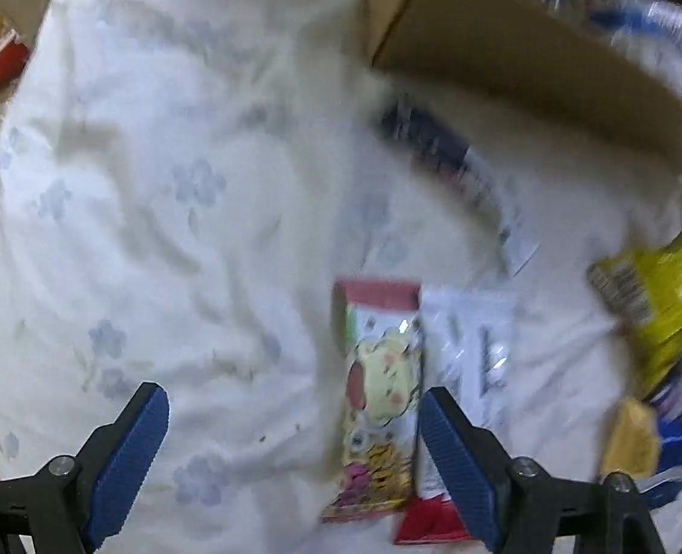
**Question:** Tell me the distance from the camera to the point at x=210, y=517.
**Answer:** 120 mm.

**Question:** is the point at x=207, y=442 further away than 300 mm from cam
**Answer:** No.

**Question:** How far from the camera would you say the point at x=334, y=5 is?
**Answer:** 166 mm.

**Question:** What is the distance between the camera and the point at x=64, y=164?
**Answer:** 136 mm.

**Question:** For the log: distance between the point at x=210, y=517 and the point at x=64, y=164?
**Answer:** 173 mm.

**Question:** camera to the point at x=232, y=92 distance pls
**Answer:** 150 mm.

**Question:** Taking depth into account, what's the distance between the point at x=222, y=336 and the point at x=232, y=92?
**Answer:** 108 mm.

**Question:** How far into the scene is the point at x=34, y=404, counting from the camera?
**Answer:** 117 mm.

